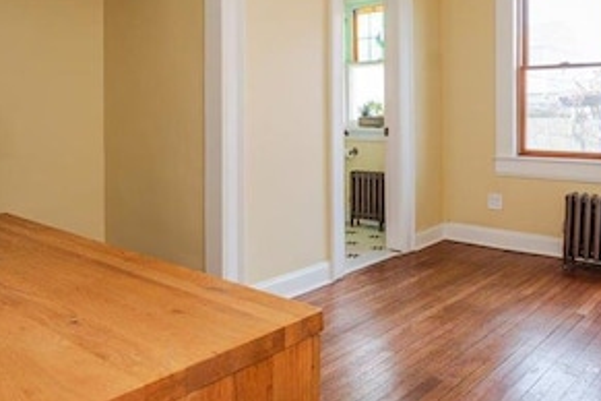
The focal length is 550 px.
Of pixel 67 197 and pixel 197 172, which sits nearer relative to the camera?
pixel 197 172

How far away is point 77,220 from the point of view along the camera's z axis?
3.94 metres

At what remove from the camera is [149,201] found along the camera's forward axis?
12.0 feet

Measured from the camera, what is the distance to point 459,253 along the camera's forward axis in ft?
14.6

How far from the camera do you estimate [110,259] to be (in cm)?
168

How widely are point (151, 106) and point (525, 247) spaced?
3.05 m

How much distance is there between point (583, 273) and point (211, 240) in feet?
8.48

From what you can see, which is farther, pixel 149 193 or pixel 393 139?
pixel 393 139

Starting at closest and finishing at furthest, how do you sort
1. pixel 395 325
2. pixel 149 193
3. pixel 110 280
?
pixel 110 280 → pixel 395 325 → pixel 149 193

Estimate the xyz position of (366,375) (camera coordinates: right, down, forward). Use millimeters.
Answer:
(310, 750, 2565)

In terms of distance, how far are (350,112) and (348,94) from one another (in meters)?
0.22

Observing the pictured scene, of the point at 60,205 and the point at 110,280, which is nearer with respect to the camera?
the point at 110,280

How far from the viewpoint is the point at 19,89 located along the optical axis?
358 cm

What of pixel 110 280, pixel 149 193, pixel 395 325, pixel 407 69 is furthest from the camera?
pixel 407 69

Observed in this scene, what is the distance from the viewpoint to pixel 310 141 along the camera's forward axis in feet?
11.8

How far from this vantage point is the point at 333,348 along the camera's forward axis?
2.84 meters

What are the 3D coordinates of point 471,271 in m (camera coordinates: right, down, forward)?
(1.25, 0.49, 3.97)

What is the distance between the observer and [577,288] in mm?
3541

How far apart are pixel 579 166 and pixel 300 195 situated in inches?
85.1

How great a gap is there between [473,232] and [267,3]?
8.88 ft

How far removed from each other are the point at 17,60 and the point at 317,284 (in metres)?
2.38

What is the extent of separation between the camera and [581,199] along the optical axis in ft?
12.6

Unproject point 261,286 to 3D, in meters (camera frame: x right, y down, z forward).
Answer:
(-0.21, 0.47, 3.39)
